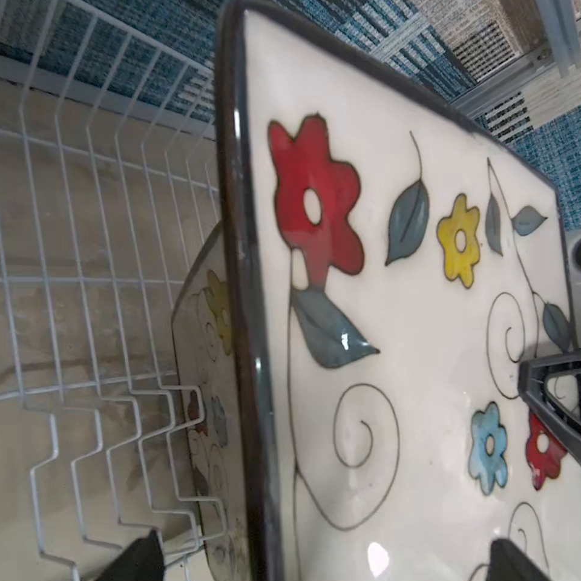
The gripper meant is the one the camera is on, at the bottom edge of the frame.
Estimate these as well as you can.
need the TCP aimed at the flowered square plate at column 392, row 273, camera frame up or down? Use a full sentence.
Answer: To face the flowered square plate at column 392, row 273 head-on, the arm should shift in its camera frame up.
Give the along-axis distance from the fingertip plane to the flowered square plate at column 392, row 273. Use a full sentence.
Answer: The forward distance from the fingertips along the approach axis to the flowered square plate at column 392, row 273 is 2.4 inches.
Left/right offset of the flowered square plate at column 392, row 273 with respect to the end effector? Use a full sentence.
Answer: Compared with the fingertips, the flowered square plate at column 392, row 273 sits off to the side by 0.9 inches to the right.
